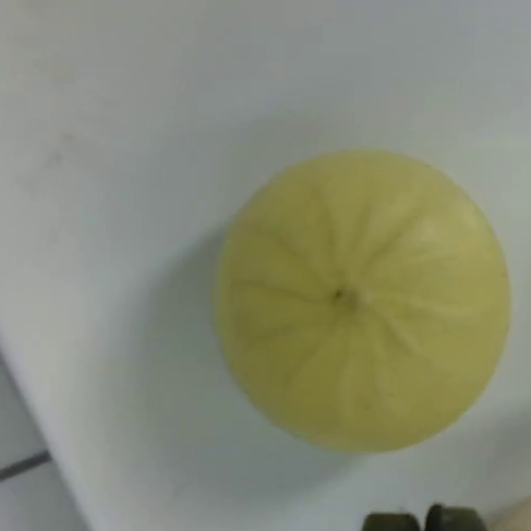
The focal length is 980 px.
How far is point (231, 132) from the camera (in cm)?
20.0
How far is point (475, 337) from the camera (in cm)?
17.0
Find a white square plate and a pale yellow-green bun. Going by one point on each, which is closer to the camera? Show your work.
White square plate: pixel (111, 119), depth ≈ 20.0 cm
Pale yellow-green bun: pixel (363, 299), depth ≈ 16.3 cm
Depths: 16.3 < 20.0
Closer to the camera: pale yellow-green bun
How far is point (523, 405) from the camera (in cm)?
20.5
